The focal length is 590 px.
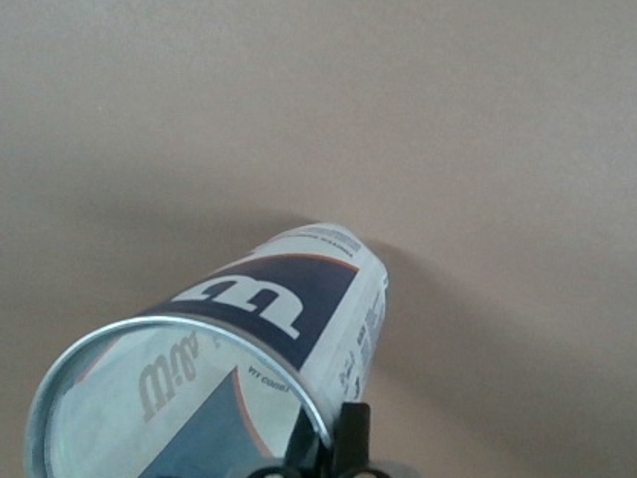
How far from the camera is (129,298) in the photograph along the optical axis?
398mm

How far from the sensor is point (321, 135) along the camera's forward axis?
361 mm

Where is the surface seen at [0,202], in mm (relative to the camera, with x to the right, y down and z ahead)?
(-207, -24, 406)

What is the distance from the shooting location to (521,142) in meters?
0.340

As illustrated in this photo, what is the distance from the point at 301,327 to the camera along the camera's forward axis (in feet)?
0.536

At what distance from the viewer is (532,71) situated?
13.14 inches

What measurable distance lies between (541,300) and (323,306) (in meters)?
0.213

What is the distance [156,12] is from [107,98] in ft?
0.202

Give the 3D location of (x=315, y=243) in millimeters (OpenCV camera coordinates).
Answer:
(-1, 2, 249)

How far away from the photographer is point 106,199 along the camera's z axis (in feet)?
1.286

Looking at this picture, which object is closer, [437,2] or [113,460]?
[113,460]

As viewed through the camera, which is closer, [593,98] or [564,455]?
[593,98]

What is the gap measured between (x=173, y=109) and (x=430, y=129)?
159 mm

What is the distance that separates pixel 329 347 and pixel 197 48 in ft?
0.858

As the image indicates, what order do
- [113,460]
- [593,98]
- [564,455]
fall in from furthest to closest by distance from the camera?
[564,455] → [593,98] → [113,460]

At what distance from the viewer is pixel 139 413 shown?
193mm

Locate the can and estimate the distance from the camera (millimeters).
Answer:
(261, 338), 150 millimeters

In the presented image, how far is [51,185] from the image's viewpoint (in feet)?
1.306
